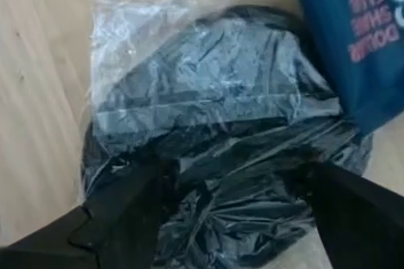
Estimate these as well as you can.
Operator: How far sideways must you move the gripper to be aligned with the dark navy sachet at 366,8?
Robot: 4.0 cm right
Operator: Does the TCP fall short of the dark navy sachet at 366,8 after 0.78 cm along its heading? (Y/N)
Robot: Y
